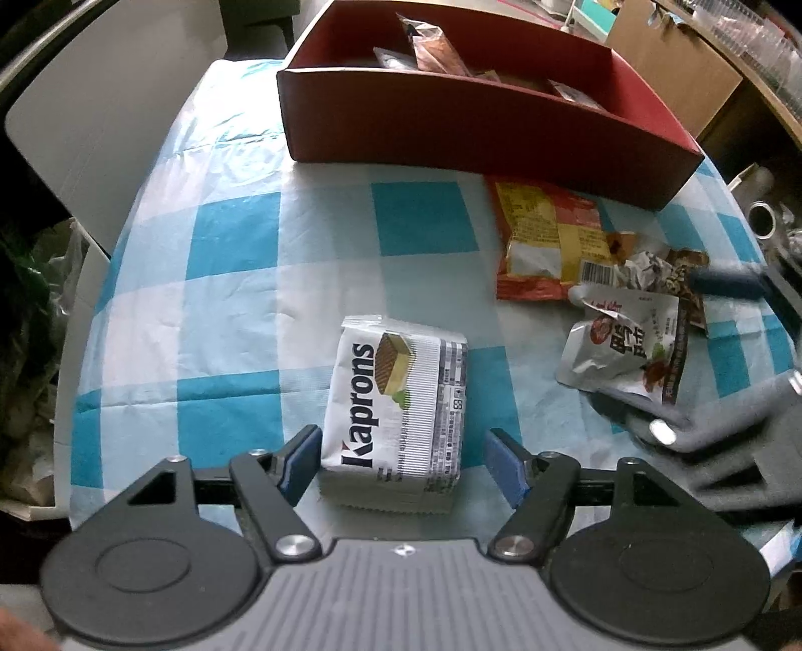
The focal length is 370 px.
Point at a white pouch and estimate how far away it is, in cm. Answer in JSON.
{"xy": [391, 448], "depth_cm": 14.6}
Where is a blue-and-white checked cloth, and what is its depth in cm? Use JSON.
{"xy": [243, 258], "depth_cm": 18.8}
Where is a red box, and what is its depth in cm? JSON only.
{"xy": [344, 111], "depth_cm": 18.0}
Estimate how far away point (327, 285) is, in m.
0.19
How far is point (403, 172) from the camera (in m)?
0.22
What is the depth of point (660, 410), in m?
0.16
